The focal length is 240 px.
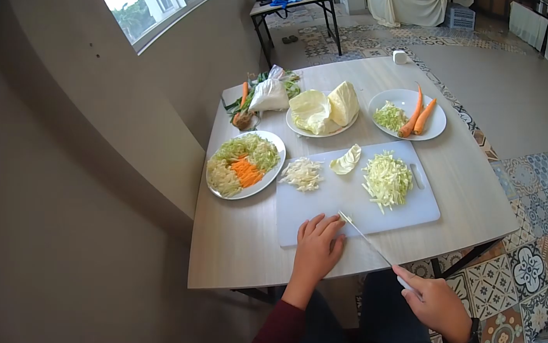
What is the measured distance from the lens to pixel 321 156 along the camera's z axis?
1.929ft

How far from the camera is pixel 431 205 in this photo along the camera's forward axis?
0.419 meters

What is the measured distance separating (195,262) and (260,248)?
16.8cm

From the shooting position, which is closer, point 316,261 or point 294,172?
point 316,261

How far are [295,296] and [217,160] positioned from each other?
0.398 meters

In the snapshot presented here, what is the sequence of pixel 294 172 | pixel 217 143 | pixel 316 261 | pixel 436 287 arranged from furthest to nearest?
pixel 217 143 → pixel 294 172 → pixel 316 261 → pixel 436 287

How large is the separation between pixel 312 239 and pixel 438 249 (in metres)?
0.258

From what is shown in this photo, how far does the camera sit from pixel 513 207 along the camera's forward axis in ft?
2.868

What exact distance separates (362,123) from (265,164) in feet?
0.963

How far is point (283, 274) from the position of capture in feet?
1.458

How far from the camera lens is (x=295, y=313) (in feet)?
1.203

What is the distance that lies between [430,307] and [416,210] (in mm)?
232

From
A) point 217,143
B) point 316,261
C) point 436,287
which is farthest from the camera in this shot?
point 217,143

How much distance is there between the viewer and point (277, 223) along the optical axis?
515 millimetres

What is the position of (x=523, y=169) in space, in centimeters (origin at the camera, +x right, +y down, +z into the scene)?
(172.5, -9.6, 97.1)

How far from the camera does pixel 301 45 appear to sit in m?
2.789

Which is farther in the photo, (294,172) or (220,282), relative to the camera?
(294,172)

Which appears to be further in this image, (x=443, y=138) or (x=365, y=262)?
(x=443, y=138)

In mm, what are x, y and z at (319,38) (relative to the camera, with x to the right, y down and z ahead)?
(563, -1824, 2853)

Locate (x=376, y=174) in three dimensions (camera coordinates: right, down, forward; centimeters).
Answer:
(21.9, 0.4, 48.2)

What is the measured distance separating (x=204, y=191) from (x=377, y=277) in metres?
0.592

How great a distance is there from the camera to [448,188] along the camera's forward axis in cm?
43.1

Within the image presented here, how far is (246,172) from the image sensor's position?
0.608 meters
